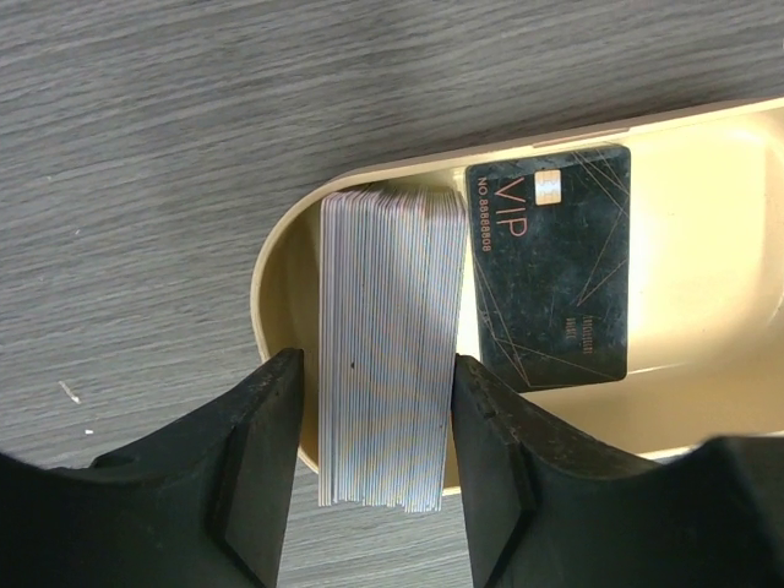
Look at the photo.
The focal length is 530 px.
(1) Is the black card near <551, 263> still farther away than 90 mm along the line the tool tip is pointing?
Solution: no
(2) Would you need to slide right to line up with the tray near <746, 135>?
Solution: yes
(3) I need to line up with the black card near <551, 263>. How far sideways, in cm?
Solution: Something like 6.1 cm to the right.
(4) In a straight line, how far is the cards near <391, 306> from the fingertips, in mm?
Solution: roughly 21 mm
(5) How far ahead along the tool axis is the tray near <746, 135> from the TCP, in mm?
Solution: 70 mm or so.
